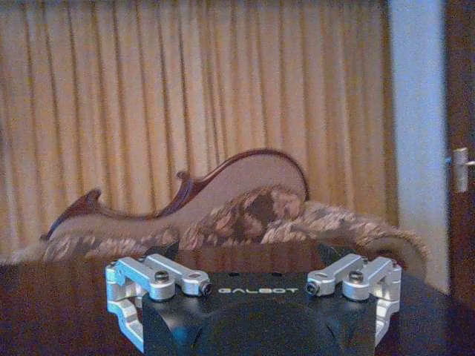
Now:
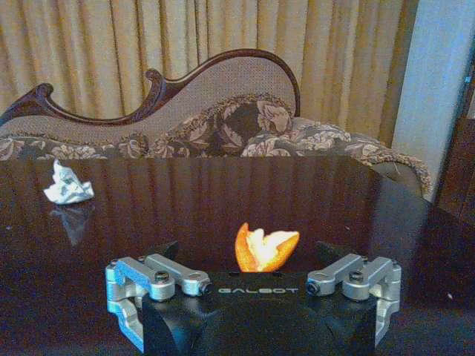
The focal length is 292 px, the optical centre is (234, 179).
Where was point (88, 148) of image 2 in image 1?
[130, 241]
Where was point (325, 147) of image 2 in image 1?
[333, 227]
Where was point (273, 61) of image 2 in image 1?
[282, 156]
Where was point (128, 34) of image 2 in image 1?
[160, 144]
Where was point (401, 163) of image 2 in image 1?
[397, 237]
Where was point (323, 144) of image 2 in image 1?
[331, 224]
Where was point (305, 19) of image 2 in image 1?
[304, 121]
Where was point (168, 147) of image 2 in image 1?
[198, 236]
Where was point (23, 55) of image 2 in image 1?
[75, 167]
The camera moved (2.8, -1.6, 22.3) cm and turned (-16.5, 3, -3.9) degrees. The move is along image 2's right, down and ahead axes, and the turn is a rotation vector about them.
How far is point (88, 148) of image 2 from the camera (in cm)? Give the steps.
In image 1: (130, 241)
Lens distortion: small
Without the rotation = (130, 241) rotated by (16.5, -3, 3.9) degrees = (113, 149)
Shift in x = 113 - 88 = 25 px
Pixels from centre = 113 - 234 = -121 px
Depth = (focal length · move right - pixels from centre · move ahead) / shift = (292 · 2.8 - (-121) · 22.3) / 25 = (817.6 - (-2698.3)) / 25 = 3515.9 / 25 = 140.6 cm
